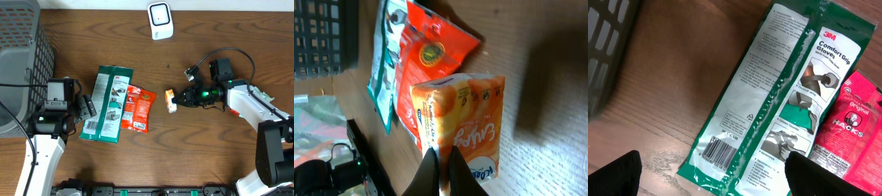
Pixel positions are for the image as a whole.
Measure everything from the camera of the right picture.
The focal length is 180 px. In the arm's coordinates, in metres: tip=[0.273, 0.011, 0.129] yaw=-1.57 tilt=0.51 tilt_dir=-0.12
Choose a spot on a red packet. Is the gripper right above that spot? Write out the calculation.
Red packet: at (855, 125)
Going straight down, the gripper lands at: (704, 129)
Offset right in the image ≈ 0.182 m
Offset up in the image ≈ 0.009 m
Image right, in the arm's axes = (cos(yaw), sin(yaw)) = (cos(-1.57), sin(-1.57)) = (0.001, -1.000)
Image up, in the arm's axes = (-sin(yaw), cos(yaw)) = (1.000, 0.001)
Move = offset right × image right + offset up × image up = 0.182 × (0.001, -1.000) + 0.009 × (1.000, 0.001) = (0.009, -0.182) m
Goal = tip + move = (0.273, 0.011) + (0.009, -0.182) = (0.282, -0.171) m
Length of the move = √(0.009² + (-0.182)²) = 0.182 m
Lined up (within 0.02 m)? 0.182 ≥ 0.02, so no
